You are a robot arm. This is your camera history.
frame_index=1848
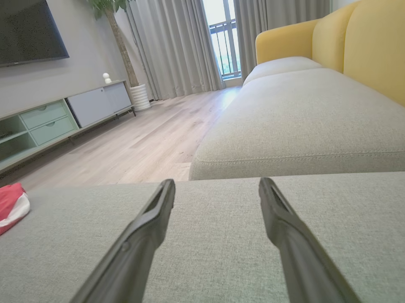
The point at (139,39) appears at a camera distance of 12 feet.
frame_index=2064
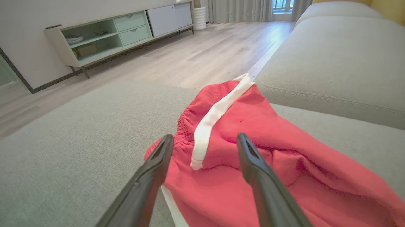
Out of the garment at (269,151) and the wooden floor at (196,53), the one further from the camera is the wooden floor.
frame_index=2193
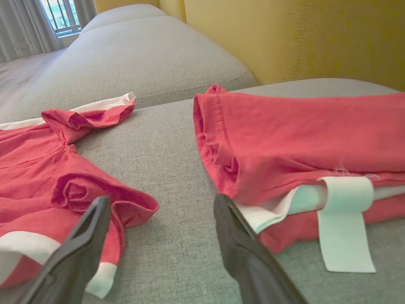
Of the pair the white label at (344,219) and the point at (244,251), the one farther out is the white label at (344,219).
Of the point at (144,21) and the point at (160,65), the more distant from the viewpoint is the point at (144,21).
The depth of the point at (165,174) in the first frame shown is 4 feet.
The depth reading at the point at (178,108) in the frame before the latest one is 1 foot.
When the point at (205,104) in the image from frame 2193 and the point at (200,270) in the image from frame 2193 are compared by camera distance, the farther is the point at (205,104) in the image from frame 2193.
